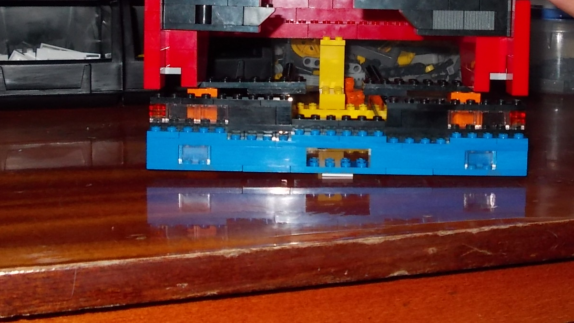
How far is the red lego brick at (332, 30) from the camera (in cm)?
62.4
